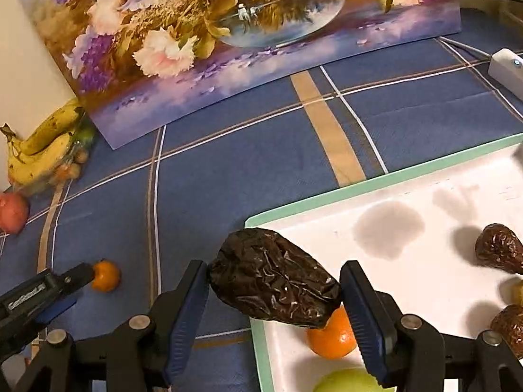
Prompt: the move from the large dark wrinkled date located at [261, 273] to the orange located at [106, 280] in camera left/right, up/down, forward/back? Give it in centimeters. Use signs: + is right and down and forward.
Response: -16.5, 6.0, 14.8

Prompt: Toward which side of the frame must the large dark wrinkled date be moved to get to the tray located at [411, 224]? Say left or right.
Response: right

Prompt: Answer farther or closer: relative to the camera, which way must the tray located at [411, 224] move to reach the large dark wrinkled date?
Response: closer

Prompt: Is the large dark wrinkled date less wide than 2 cm? Write 1 for yes and 0 for no.
Response: 0

